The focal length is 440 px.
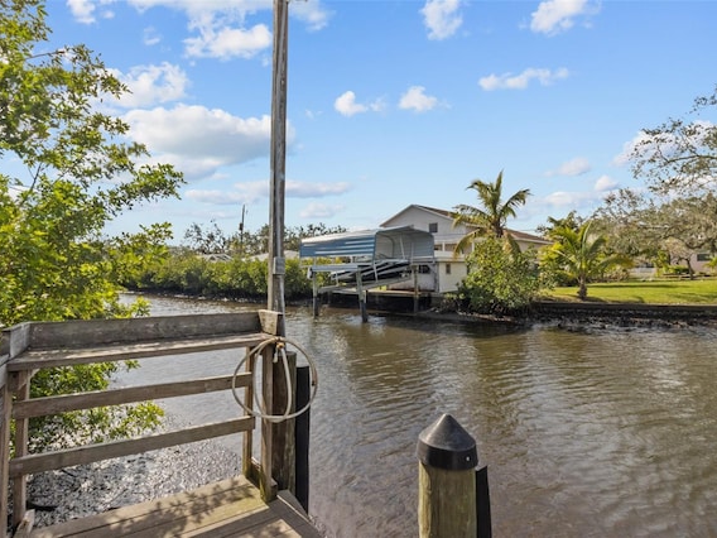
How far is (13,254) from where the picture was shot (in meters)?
3.06

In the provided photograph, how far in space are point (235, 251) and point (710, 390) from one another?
51345 millimetres

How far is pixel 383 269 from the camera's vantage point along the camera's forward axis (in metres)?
20.5

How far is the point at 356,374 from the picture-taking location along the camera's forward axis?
33.3 feet

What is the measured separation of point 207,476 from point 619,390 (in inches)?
295

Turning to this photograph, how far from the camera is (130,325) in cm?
281

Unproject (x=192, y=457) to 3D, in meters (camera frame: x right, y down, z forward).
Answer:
(-2.09, 2.37, 5.48)

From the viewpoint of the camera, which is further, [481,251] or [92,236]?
[481,251]

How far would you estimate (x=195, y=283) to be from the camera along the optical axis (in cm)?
3470

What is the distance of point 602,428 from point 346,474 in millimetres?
3973

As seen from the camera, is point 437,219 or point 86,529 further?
point 437,219

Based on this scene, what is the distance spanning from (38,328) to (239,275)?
28434mm

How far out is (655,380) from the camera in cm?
908

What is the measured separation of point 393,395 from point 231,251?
53195mm

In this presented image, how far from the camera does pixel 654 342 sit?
12949 millimetres

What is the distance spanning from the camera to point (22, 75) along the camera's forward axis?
297cm

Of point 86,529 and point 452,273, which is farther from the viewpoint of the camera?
point 452,273

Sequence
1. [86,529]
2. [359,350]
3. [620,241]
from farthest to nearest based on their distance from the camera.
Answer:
[620,241]
[359,350]
[86,529]

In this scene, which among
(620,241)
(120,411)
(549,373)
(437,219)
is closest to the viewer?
(120,411)

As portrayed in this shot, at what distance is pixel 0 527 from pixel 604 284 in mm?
28888

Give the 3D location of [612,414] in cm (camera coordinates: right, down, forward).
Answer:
(408, 234, 718)

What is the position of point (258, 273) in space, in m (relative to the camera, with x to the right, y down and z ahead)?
(-6.67, 0.30, 29.02)

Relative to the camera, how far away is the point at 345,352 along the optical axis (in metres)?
12.7
